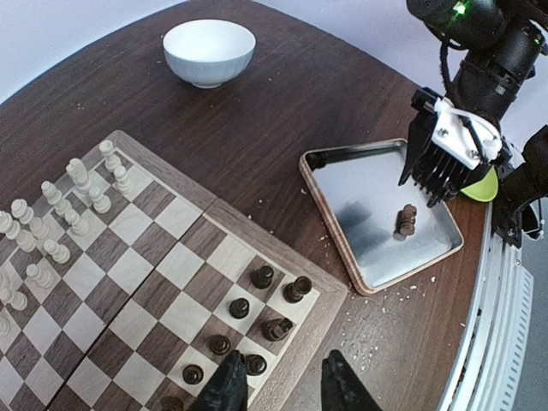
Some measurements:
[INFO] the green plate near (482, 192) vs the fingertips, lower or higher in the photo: higher
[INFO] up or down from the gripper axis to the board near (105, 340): down
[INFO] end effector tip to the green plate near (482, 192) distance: 16.9 inches
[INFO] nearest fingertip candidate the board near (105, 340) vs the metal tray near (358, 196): the board
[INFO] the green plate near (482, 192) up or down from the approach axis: down
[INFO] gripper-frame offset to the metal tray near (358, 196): 3.3 inches right, 1.1 inches down, 9.4 inches forward
